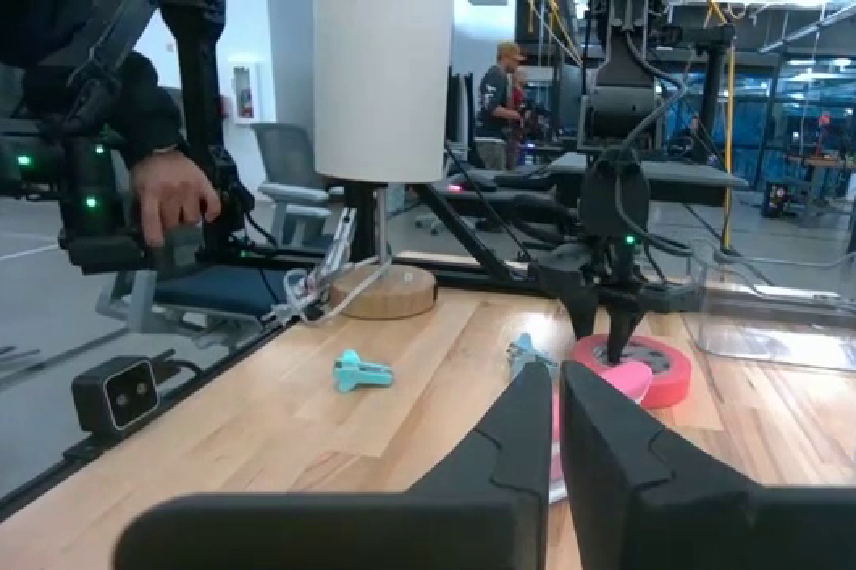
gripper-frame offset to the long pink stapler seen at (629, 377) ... 88 millimetres right, 157 millimetres down, 279 millimetres forward
